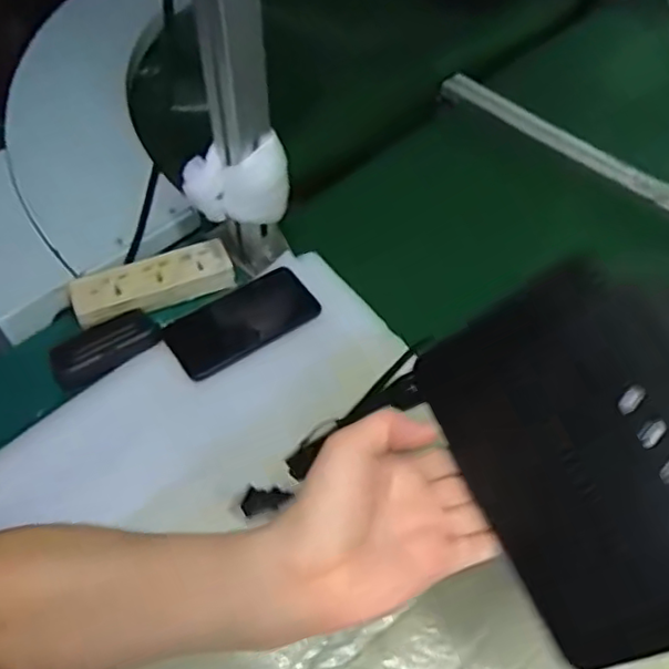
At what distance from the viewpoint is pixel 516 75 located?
108.8 centimetres

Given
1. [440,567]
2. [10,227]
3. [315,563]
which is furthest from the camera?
[10,227]

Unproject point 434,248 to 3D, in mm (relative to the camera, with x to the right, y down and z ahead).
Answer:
(151, -129, 1019)

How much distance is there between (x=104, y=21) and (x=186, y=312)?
0.583 m

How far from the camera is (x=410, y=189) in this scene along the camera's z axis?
3.204 feet

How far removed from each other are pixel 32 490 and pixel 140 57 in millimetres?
680

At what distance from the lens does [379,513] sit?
36.3 cm

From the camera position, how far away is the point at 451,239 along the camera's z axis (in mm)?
1011

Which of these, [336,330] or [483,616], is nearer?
[483,616]

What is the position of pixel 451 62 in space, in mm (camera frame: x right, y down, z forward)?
(183, -426, 1059)

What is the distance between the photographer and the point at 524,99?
1.071 m

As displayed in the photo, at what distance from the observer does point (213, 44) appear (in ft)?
1.958

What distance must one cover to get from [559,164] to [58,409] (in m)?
0.701

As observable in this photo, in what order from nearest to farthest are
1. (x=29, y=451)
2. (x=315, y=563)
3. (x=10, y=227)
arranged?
(x=315, y=563) < (x=29, y=451) < (x=10, y=227)

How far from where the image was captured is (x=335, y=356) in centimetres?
70.0

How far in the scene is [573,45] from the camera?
3.654ft

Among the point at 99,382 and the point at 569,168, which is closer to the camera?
the point at 99,382

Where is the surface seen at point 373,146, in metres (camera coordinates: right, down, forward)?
(0.055, -0.264, 0.951)

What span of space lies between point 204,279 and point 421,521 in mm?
441

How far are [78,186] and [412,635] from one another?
842 millimetres

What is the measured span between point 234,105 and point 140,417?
315 millimetres

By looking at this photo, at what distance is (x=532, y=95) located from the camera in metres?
1.067

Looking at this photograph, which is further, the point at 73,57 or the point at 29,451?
the point at 73,57
